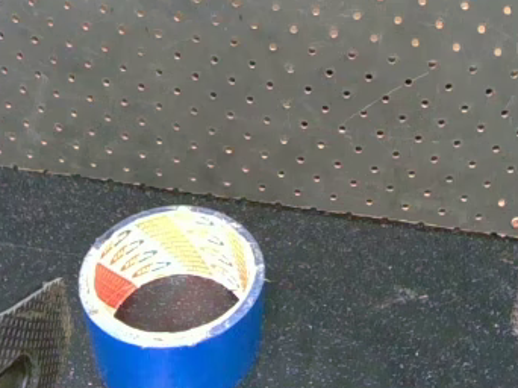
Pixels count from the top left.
Align with the tape near <173, 299>: left or right? Answer: Left, I think.
Estimate how much forward motion is left before the fingertips draw level with the tape near <173, 299>. No need to be exact. Answer: Close to 0.14m.
